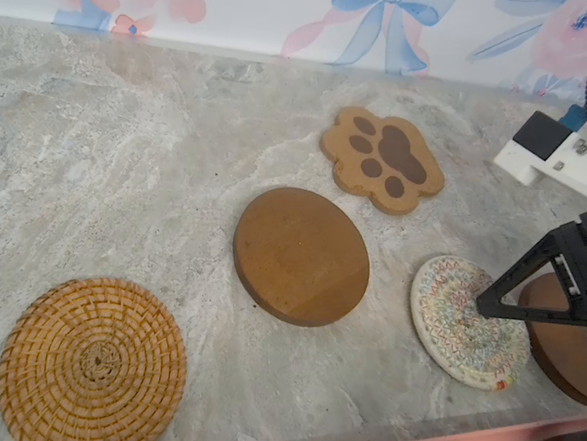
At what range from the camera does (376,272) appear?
1.209 feet

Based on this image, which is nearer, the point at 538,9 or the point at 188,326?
the point at 188,326

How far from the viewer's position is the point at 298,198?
364mm

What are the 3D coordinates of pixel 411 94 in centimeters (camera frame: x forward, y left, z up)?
(51.7, -12.7, 13.1)

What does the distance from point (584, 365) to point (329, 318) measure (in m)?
0.226

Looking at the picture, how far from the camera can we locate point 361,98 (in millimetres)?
481

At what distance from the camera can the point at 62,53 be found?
14.30 inches

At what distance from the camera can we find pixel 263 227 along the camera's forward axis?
335mm

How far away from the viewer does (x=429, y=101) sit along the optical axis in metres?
0.523

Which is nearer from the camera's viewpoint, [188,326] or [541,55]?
[188,326]

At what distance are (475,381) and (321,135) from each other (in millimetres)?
235

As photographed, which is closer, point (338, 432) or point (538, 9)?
point (338, 432)

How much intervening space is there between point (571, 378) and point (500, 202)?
0.167 m

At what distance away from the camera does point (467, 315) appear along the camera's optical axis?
1.217 ft

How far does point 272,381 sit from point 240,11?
0.339m

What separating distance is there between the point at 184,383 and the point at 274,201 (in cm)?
15.1

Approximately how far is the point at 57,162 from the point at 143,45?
15.2 centimetres

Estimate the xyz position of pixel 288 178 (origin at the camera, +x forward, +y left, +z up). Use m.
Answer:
(0.386, 0.008, 0.033)

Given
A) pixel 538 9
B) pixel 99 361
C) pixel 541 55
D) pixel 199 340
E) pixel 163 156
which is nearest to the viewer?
pixel 99 361

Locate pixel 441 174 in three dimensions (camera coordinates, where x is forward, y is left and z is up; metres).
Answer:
(0.454, -0.141, 0.041)

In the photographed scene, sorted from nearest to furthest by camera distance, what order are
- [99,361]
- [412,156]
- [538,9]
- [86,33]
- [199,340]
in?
1. [99,361]
2. [199,340]
3. [86,33]
4. [412,156]
5. [538,9]

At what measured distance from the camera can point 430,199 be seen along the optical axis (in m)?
0.440

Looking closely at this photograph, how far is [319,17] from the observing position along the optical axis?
47.4 cm
